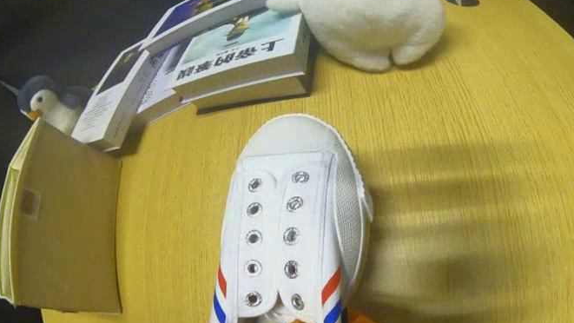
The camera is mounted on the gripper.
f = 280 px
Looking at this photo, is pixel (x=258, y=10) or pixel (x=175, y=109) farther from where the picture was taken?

Pixel (x=175, y=109)

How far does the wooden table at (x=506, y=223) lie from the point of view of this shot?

~17.7 centimetres

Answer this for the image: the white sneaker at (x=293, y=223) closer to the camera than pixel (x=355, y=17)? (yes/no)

Yes

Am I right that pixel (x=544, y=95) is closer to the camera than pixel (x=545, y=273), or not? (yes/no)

No

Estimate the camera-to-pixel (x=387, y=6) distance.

~21.3 centimetres

